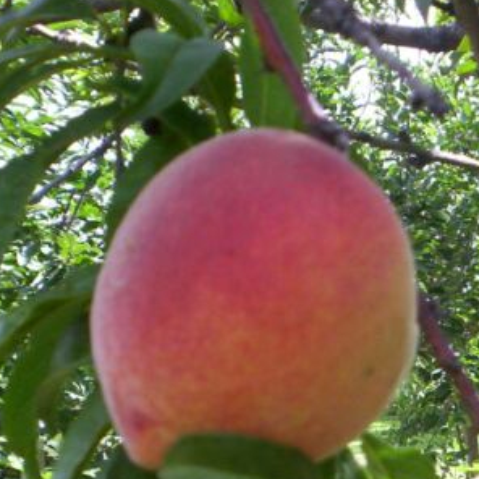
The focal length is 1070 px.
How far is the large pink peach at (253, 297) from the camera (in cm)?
19.4
